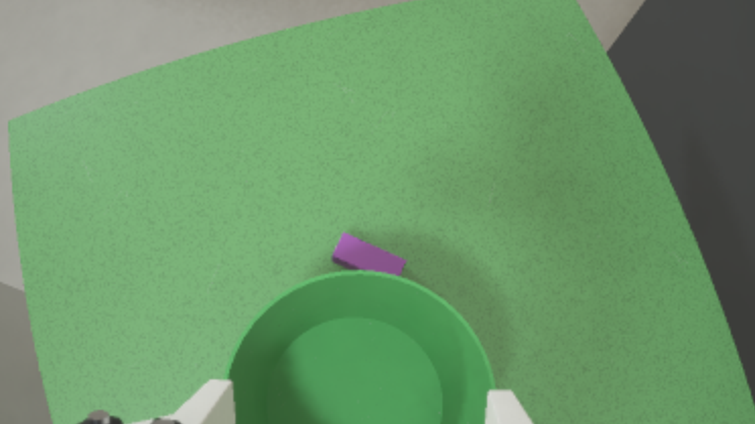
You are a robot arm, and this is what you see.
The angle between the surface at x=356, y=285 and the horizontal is 82 deg.
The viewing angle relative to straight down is 19 deg.
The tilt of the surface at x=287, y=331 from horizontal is 82 deg.
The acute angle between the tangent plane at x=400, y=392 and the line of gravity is 90 deg.
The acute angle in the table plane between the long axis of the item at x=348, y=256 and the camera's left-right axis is 24 deg.
